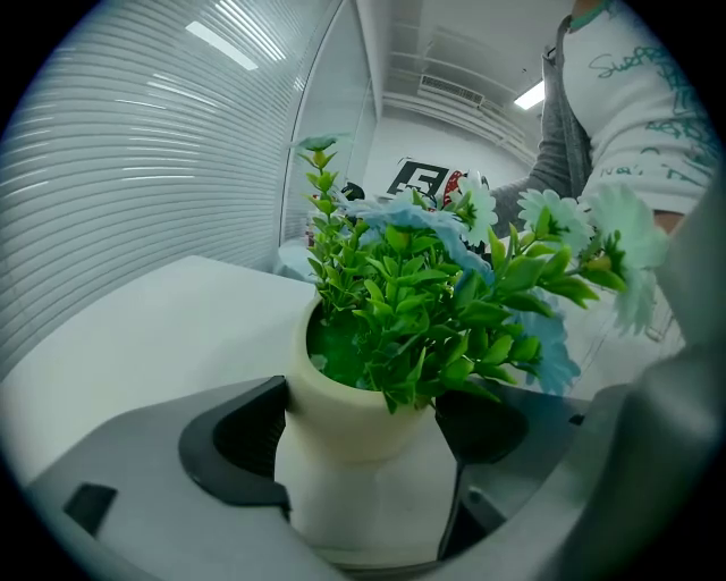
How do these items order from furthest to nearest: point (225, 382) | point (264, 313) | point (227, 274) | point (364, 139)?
point (364, 139) → point (227, 274) → point (264, 313) → point (225, 382)

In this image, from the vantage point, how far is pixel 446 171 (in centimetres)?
15.1

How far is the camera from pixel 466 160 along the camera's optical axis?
2.18 m

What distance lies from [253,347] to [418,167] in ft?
0.88

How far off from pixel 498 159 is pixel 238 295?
3.96m

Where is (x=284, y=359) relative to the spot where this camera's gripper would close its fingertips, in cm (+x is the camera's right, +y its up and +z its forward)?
(-8.9, -1.5, 5.1)

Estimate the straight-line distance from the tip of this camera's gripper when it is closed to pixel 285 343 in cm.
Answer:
11.9

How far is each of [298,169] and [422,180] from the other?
0.89m

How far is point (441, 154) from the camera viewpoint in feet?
7.22

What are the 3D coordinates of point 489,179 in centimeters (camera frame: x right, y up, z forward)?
(217.6, 194.7, 223.7)

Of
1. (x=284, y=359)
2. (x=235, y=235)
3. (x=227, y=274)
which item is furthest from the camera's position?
(x=235, y=235)

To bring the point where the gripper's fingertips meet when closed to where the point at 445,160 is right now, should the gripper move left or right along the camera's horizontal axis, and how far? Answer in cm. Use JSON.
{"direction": "right", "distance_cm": 133.0}

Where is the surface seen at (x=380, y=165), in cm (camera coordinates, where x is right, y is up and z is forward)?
(27.6, 202.1, 233.7)

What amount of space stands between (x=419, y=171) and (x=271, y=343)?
9.83 inches

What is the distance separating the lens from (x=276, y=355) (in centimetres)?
16.2

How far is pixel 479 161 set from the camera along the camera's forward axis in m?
2.15

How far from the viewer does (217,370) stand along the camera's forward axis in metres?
0.12

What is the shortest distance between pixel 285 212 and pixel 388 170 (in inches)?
92.34

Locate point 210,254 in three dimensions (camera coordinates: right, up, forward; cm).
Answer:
(-49.1, 12.2, 43.7)

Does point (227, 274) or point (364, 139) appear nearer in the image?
point (227, 274)

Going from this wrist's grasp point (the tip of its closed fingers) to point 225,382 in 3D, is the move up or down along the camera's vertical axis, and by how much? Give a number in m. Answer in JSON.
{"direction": "down", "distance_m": 0.026}

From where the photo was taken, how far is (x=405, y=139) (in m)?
2.16

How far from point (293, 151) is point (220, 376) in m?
0.92

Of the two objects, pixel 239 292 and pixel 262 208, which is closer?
pixel 239 292

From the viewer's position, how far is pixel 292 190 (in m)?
0.77

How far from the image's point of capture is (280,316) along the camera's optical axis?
0.22 m

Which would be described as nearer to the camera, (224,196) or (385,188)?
(385,188)
